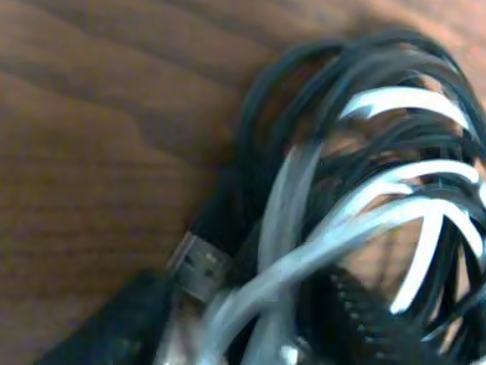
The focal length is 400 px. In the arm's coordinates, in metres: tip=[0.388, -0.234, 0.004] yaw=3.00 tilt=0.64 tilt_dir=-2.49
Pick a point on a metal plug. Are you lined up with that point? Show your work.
Metal plug: at (198, 262)
Going straight down, the gripper lands at: (240, 290)
Error right in the picture ~ -0.007 m
Error up in the picture ~ 0.006 m
Picture right, in the arm's axes = (cos(yaw), sin(yaw)) = (cos(3.00), sin(3.00)) = (-0.990, 0.141)
Picture up, in the arm's axes = (-sin(yaw), cos(yaw)) = (-0.141, -0.990)
Move = error right * picture right + error up * picture up = -0.007 * (-0.990, 0.141) + 0.006 * (-0.141, -0.990) = (0.006, -0.007) m
New position = tip + move = (0.388, -0.234) + (0.006, -0.007) = (0.394, -0.241) m
Distance to move = sqrt(0.006**2 + (-0.007)**2) = 0.009 m
Lined up (within 0.02 m)? 0.009 < 0.02, so yes
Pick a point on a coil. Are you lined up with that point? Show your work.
Coil: at (403, 174)
Going straight down, the gripper lands at: (240, 290)
Error right in the picture ~ 0.039 m
Error up in the picture ~ 0.028 m
Picture right, in the arm's axes = (cos(yaw), sin(yaw)) = (cos(3.00), sin(3.00)) = (-0.990, 0.141)
Picture up, in the arm's axes = (-sin(yaw), cos(yaw)) = (-0.141, -0.990)
Move = error right * picture right + error up * picture up = 0.039 * (-0.990, 0.141) + 0.028 * (-0.141, -0.990) = (-0.043, -0.022) m
New position = tip + move = (0.388, -0.234) + (-0.043, -0.022) = (0.345, -0.256) m
Distance to move = sqrt((-0.043)**2 + (-0.022)**2) = 0.048 m
Lined up (within 0.02 m)? 0.048 >= 0.02, so no
